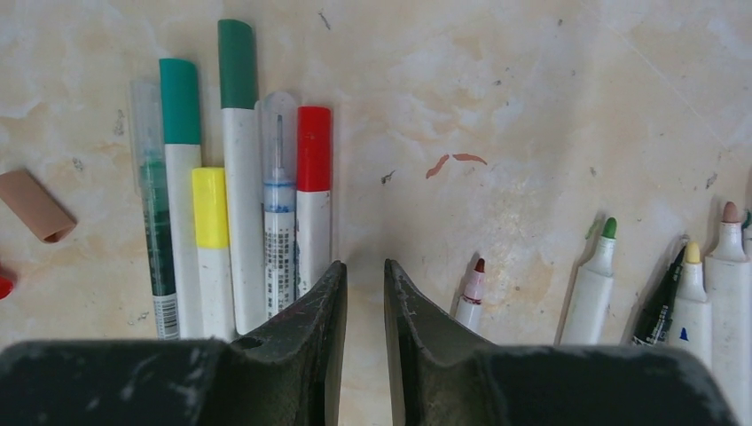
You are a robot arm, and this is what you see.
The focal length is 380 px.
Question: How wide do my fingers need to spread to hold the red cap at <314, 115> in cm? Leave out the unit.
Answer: 1.2

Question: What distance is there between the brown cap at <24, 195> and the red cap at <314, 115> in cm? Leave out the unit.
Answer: 12.2

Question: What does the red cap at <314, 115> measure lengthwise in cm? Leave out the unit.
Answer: 3.0

